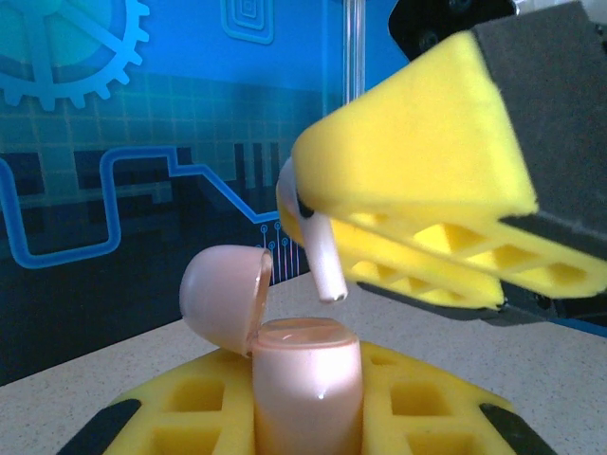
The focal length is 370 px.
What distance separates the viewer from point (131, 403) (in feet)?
0.197

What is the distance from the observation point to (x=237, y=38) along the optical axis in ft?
2.136

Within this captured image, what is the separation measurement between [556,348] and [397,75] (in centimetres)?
61.7

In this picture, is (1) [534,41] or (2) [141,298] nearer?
(1) [534,41]

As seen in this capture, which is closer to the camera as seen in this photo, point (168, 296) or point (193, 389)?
point (193, 389)

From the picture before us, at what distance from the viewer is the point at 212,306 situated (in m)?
0.065

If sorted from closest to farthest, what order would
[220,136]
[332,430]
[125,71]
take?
[332,430]
[125,71]
[220,136]

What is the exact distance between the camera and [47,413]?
0.419 m

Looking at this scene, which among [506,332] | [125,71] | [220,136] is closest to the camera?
[125,71]

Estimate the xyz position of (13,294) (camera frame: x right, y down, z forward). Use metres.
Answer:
(-0.372, 0.086, 0.469)

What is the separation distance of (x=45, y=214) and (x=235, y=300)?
0.533 meters

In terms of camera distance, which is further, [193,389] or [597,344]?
[597,344]

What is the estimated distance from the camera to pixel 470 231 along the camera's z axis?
6.7 centimetres

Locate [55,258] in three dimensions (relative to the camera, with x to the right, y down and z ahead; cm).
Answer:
(-33.7, 4.3, 49.7)

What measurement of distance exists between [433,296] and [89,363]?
21.91 inches

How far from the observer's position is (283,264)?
2.641 feet

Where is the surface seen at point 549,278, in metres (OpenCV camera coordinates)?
(0.050, 0.010, 0.074)

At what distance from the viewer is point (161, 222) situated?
59.8 centimetres

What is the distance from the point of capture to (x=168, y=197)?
60.1 cm

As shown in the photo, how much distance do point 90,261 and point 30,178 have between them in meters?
0.134

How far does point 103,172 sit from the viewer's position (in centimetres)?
52.6

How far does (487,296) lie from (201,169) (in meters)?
0.598

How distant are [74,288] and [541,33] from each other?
594mm
